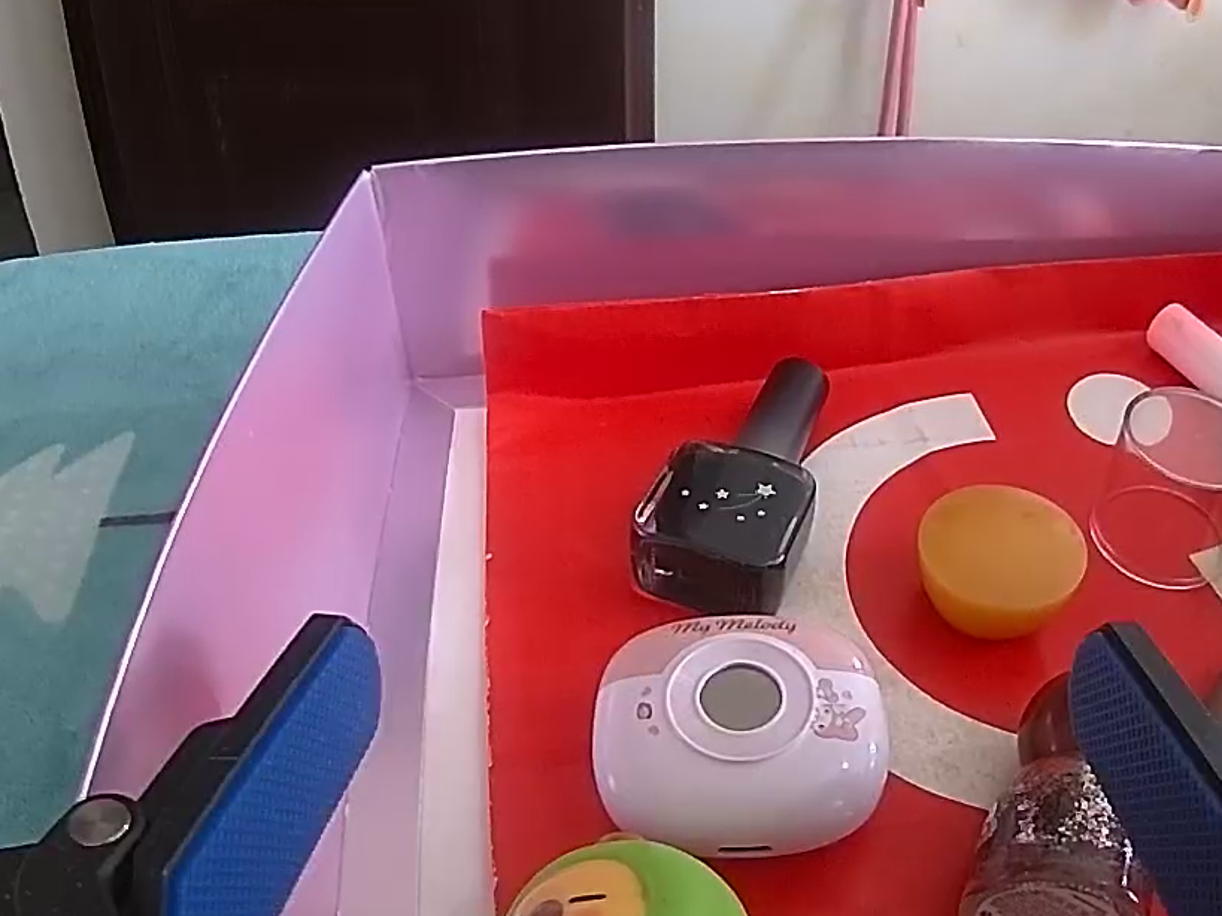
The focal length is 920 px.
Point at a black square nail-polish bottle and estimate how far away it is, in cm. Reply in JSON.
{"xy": [722, 524], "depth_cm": 18.8}
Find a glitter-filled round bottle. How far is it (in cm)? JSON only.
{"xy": [1054, 894], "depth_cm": 11.3}
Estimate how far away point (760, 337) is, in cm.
25.0
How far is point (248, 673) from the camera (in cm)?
12.5
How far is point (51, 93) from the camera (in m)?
1.028
